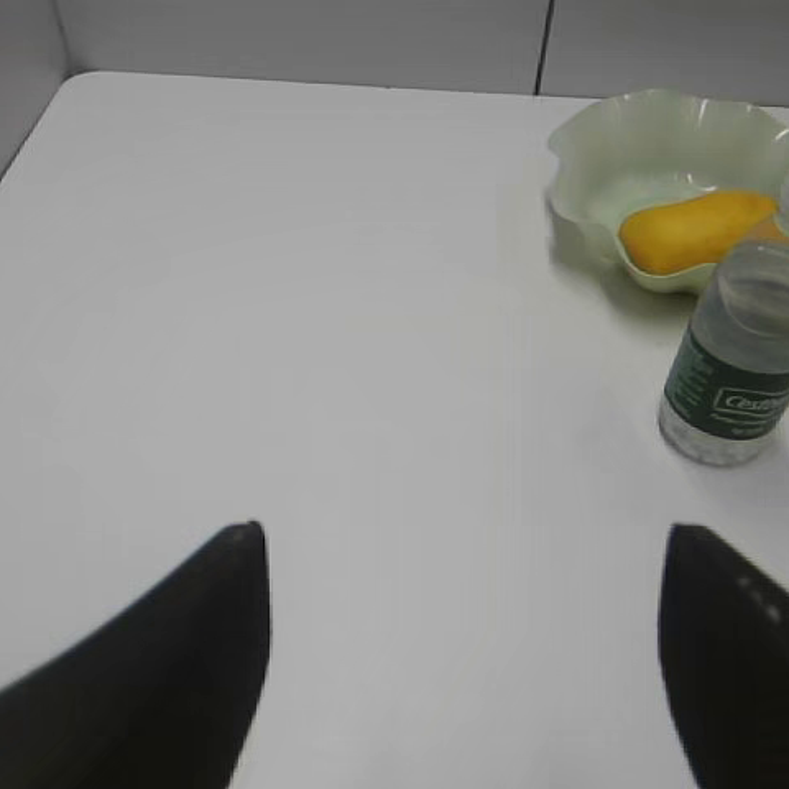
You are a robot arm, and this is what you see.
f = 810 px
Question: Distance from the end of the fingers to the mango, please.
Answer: 423 millimetres

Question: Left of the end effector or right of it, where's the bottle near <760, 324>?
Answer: right

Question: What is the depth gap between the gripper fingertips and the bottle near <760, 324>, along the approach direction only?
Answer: 249 millimetres

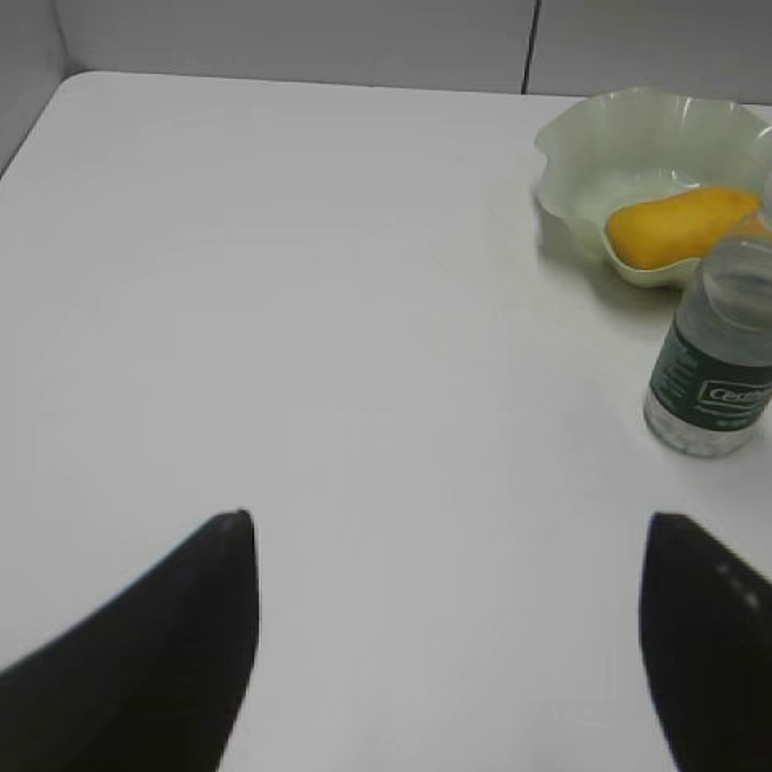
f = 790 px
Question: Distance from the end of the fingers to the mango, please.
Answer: 424 millimetres

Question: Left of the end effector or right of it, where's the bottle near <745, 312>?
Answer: right

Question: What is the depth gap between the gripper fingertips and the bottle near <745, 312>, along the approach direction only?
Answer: 248 millimetres

